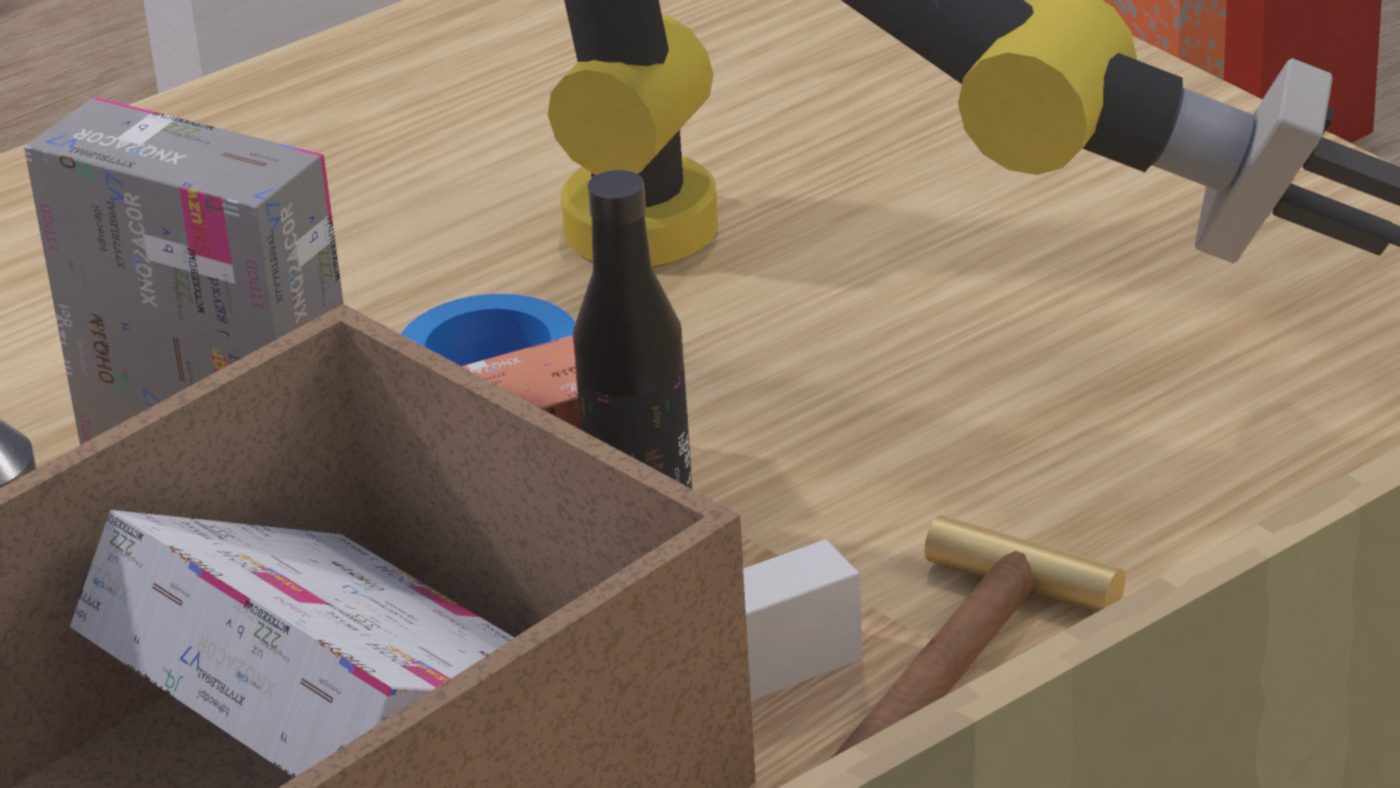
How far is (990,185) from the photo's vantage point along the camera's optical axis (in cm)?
224.9

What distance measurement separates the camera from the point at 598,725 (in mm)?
1641

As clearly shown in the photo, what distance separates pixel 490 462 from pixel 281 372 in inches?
4.95

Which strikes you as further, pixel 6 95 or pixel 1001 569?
pixel 6 95

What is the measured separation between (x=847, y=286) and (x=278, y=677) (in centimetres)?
62.5

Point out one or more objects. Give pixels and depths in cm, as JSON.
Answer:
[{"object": "bottle", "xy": [630, 338], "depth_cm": 183.7}]

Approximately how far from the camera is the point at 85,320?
1.960 meters

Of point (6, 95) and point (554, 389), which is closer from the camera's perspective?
point (554, 389)

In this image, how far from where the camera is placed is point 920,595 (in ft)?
6.178

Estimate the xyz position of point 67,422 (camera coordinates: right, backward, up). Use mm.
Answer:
(-385, -2073, -17)

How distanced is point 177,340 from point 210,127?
12.2cm

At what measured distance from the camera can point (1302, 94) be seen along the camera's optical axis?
1896 mm

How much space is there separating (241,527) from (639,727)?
0.264 m

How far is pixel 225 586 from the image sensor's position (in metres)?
1.672

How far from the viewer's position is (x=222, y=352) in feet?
6.279

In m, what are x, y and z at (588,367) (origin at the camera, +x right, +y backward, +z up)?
(-0.061, -1.853, 0.014)

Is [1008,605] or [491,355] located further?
[491,355]

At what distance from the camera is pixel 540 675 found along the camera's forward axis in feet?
5.232
